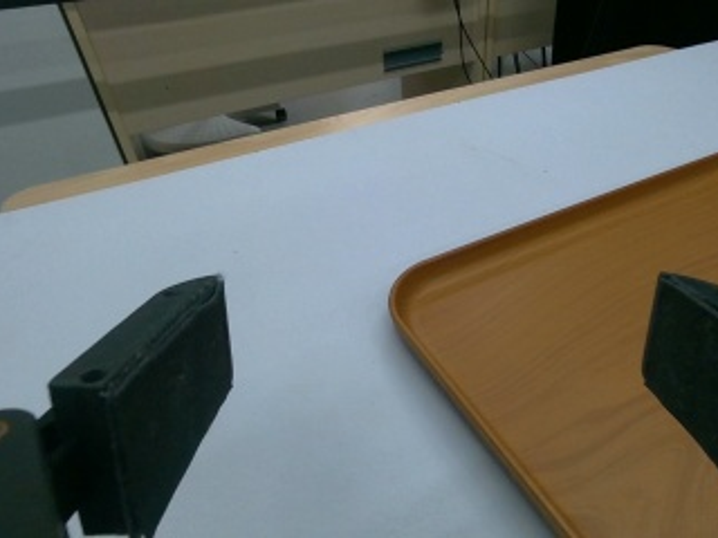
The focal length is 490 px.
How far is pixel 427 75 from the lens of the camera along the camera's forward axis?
1546 millimetres

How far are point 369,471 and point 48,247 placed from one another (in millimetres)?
257

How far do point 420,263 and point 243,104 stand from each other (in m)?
1.251

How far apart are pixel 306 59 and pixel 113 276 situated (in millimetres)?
1221

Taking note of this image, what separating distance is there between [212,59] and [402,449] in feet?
4.268

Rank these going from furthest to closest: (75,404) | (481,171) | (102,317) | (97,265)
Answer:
(481,171)
(97,265)
(102,317)
(75,404)

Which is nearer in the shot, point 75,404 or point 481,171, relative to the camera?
point 75,404

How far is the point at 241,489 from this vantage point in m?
0.170

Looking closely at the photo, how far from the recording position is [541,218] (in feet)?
0.867

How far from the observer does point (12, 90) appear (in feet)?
3.603

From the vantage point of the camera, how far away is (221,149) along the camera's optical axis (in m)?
0.470

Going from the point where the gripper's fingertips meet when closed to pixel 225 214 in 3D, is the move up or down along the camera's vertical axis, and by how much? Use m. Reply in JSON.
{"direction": "up", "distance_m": 0.044}

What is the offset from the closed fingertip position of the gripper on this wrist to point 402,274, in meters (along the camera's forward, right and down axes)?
(0.121, 0.006, -0.005)

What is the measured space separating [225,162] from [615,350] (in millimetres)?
314

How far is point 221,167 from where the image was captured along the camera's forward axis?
387mm

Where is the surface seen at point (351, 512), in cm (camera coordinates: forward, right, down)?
(15.9, -0.2, 8.0)

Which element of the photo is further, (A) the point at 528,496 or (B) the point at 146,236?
(B) the point at 146,236

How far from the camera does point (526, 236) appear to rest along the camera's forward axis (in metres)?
0.261

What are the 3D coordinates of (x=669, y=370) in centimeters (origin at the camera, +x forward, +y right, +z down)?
(8.7, 5.8, 1.9)

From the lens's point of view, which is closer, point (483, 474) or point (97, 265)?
point (483, 474)

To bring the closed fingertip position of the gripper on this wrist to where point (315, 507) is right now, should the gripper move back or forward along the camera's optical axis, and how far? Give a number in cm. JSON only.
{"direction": "forward", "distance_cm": 4.9}

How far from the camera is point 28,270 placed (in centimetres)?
29.4

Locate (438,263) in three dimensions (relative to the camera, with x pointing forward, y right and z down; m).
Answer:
(0.243, 0.040, -0.003)

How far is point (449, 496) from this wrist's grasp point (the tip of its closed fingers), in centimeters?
8.4

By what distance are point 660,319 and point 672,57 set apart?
0.590 metres

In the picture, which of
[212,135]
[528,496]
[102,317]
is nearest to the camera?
[528,496]

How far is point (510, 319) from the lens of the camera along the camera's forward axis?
0.220 meters
